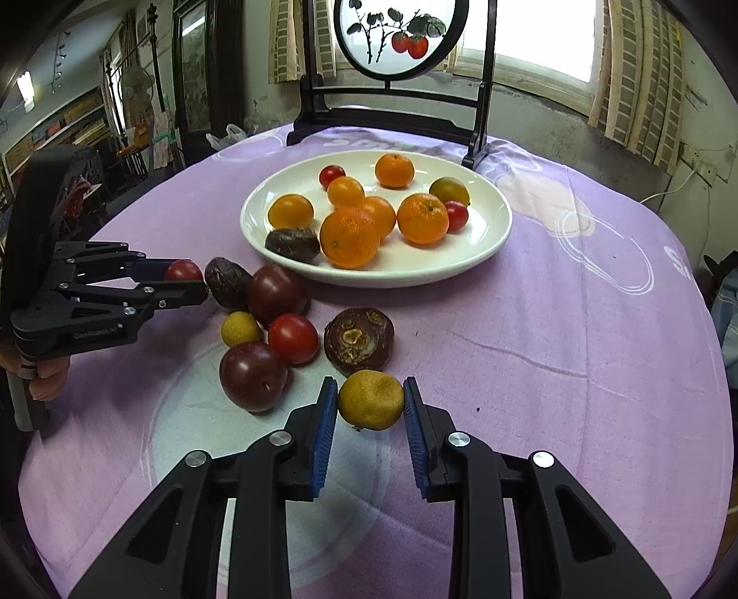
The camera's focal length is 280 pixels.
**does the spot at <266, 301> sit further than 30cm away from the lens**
No

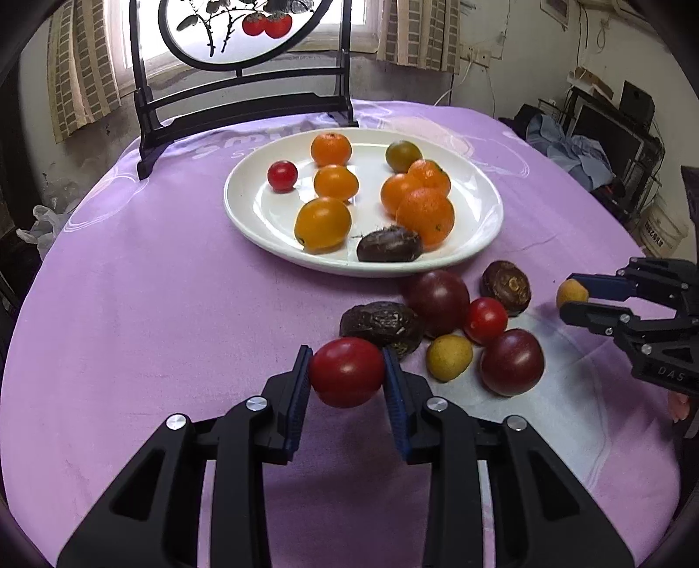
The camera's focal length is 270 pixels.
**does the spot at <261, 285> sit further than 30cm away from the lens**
No

